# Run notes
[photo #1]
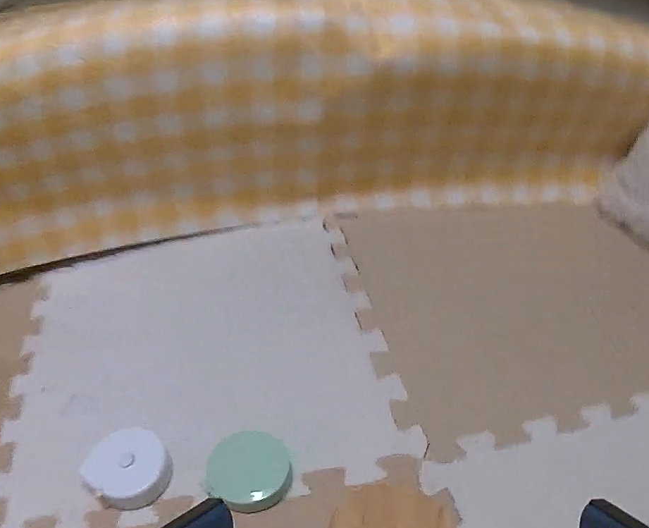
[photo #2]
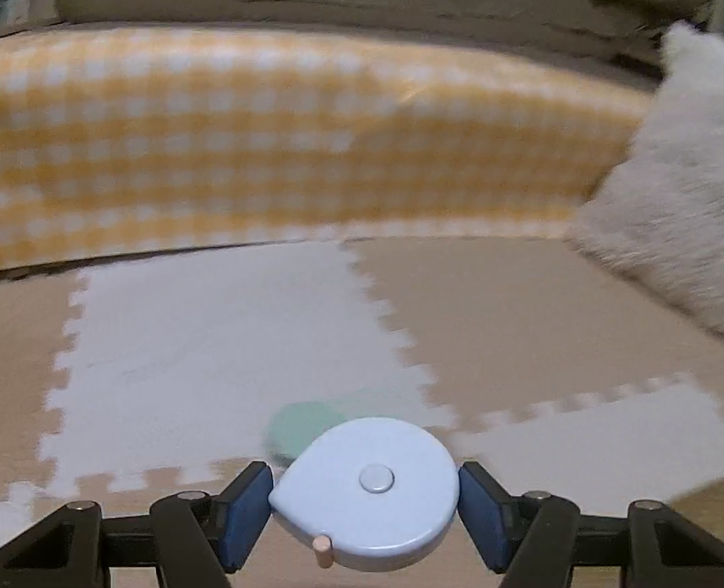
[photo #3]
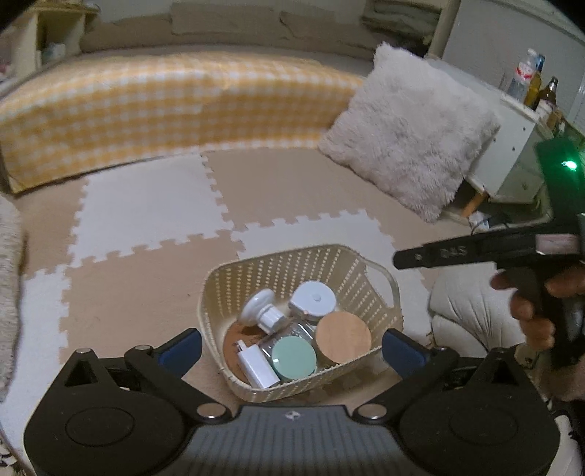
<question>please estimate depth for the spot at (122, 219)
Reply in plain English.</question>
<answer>Around 0.414 m.</answer>
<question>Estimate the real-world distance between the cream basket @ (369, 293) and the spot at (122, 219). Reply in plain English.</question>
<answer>0.421 m or so.</answer>
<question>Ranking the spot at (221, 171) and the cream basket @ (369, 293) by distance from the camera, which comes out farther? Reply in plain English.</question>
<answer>The spot at (221, 171) is the farther one.</answer>
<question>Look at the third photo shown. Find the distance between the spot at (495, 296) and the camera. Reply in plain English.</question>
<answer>Close to 0.309 m.</answer>
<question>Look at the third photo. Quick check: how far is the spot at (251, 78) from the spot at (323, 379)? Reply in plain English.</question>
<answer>Around 0.575 m, point to point.</answer>
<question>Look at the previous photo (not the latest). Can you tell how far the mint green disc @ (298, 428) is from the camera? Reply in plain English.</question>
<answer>I'd say 0.319 m.</answer>
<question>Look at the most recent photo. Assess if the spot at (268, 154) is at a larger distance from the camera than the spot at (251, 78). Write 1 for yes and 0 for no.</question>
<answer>1</answer>
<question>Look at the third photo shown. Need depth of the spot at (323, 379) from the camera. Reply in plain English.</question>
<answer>Somewhere near 0.247 m.</answer>
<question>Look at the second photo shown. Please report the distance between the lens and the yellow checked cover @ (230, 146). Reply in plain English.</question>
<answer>0.463 m, roughly.</answer>
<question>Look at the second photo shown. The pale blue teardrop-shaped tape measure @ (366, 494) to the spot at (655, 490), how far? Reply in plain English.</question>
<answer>My estimate is 0.299 m.</answer>
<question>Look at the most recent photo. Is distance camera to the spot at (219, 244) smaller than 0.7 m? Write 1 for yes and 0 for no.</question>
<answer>1</answer>
